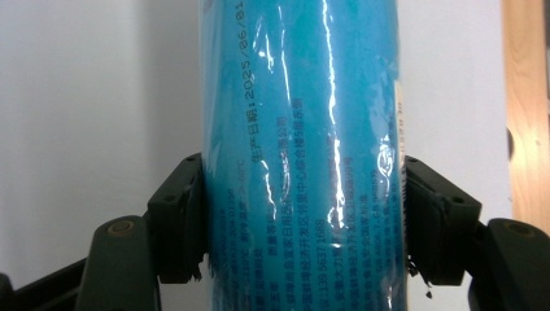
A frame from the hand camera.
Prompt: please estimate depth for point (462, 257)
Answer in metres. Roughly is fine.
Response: Estimated at 0.07 m.

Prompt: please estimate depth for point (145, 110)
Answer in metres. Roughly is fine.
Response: Estimated at 0.18 m.

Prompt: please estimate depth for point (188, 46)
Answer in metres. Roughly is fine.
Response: Estimated at 0.19 m.

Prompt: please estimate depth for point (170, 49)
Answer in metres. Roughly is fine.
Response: Estimated at 0.19 m.

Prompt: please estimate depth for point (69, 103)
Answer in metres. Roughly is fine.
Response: Estimated at 0.17 m.

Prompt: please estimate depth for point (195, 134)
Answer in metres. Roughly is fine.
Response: Estimated at 0.19 m.

